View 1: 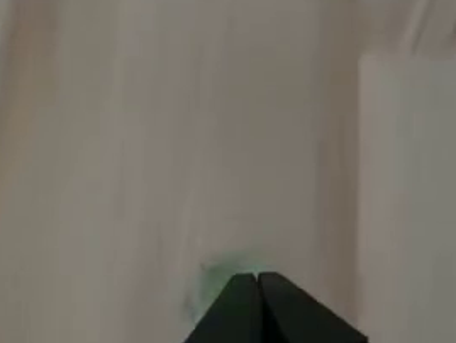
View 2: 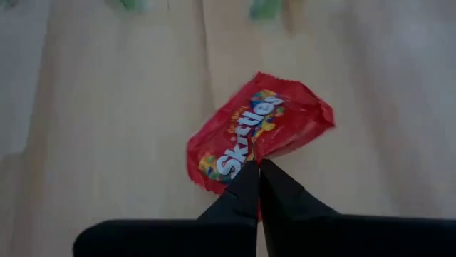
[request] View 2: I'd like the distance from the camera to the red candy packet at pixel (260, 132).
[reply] about 0.117 m
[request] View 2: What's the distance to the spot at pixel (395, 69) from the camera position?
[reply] about 0.190 m
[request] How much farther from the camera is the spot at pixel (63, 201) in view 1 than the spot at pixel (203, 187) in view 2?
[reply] 0.072 m
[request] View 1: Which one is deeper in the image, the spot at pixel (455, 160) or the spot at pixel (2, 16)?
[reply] the spot at pixel (2, 16)
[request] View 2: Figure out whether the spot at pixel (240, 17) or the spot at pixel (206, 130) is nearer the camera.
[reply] the spot at pixel (206, 130)
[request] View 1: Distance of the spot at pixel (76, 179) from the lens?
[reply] about 0.197 m
